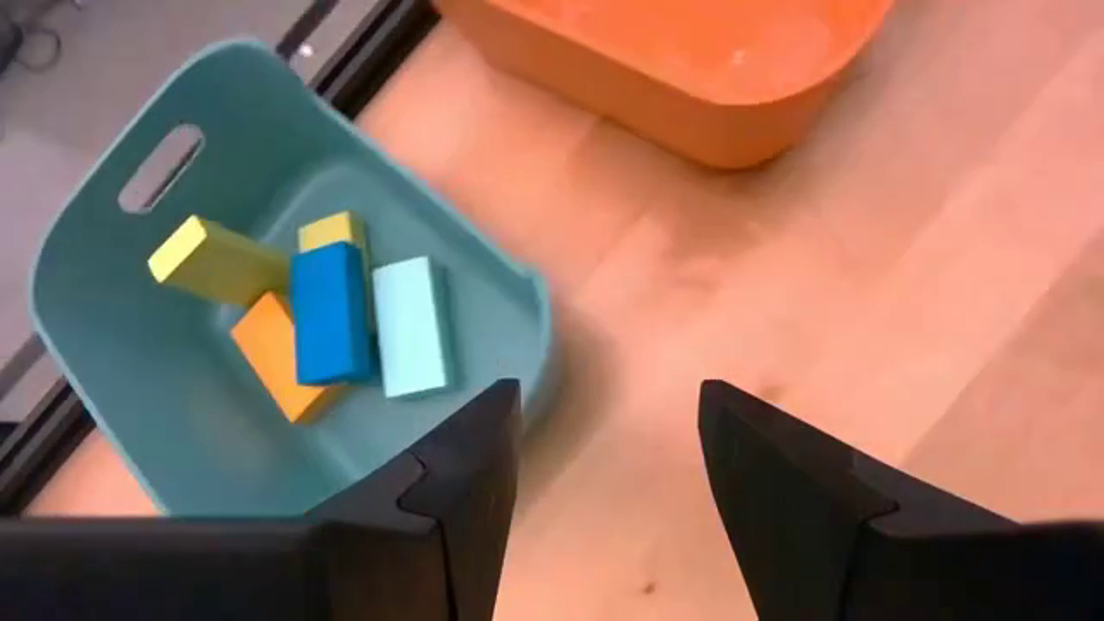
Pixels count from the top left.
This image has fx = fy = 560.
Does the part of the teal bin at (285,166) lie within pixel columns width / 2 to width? No
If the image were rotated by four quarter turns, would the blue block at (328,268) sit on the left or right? Left
